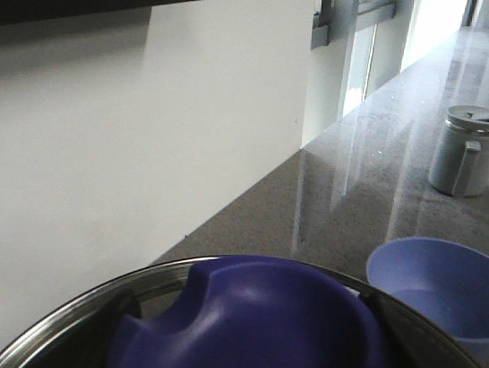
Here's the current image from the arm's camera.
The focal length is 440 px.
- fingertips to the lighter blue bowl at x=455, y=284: 43.7 centimeters.
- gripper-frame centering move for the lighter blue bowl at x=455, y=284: Right: 23.0 centimeters, down: 18.8 centimeters.
